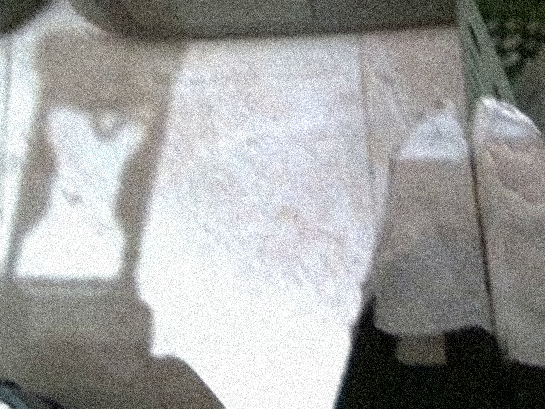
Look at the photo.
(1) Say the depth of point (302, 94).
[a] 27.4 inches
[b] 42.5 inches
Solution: a
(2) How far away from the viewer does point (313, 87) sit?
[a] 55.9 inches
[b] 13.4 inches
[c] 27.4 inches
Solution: c
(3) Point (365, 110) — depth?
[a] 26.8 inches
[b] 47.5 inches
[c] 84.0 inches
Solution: a
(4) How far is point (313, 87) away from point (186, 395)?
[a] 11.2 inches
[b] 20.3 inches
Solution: a
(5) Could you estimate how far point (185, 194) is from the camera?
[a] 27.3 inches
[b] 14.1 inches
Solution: a
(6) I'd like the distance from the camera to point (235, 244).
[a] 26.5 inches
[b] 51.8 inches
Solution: a
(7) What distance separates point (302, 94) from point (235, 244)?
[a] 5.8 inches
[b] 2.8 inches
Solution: a
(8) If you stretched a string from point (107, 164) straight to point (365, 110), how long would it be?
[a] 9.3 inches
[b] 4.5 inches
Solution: a
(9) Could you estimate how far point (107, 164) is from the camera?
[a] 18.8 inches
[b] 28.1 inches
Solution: b
